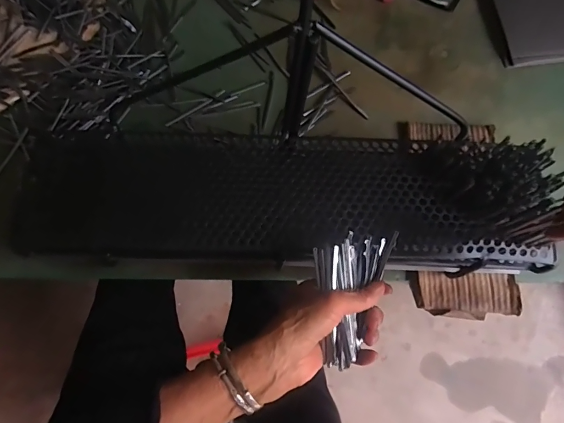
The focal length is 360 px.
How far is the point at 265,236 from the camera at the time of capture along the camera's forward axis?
380 mm

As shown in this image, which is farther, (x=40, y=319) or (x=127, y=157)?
(x=40, y=319)

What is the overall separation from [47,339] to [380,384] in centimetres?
97.5

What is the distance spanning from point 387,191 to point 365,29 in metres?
0.304

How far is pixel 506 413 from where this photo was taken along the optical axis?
989 mm

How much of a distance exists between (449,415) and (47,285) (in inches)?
47.38

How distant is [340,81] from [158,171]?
30.3cm

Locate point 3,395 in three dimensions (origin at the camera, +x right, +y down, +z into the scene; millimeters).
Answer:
(-791, 523, 970)

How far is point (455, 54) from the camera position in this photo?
56.9 cm

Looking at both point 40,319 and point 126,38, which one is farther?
point 40,319

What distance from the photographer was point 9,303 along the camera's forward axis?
98.4cm

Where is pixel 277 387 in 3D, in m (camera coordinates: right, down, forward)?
(-0.004, 0.143, 0.292)

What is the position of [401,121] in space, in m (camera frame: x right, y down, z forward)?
(0.173, -0.132, 0.540)

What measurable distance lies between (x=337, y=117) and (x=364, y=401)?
30.83 inches

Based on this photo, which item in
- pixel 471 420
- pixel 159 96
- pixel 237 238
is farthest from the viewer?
pixel 471 420

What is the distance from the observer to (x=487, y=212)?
391 mm

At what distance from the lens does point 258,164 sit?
41.5 centimetres

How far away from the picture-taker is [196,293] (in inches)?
39.70

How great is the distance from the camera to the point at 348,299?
0.323m

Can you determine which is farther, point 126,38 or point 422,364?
point 422,364

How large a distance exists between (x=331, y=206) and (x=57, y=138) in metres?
0.368

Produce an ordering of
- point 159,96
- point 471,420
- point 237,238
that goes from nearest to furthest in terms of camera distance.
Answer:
point 237,238 → point 159,96 → point 471,420

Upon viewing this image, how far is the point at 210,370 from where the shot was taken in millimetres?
291
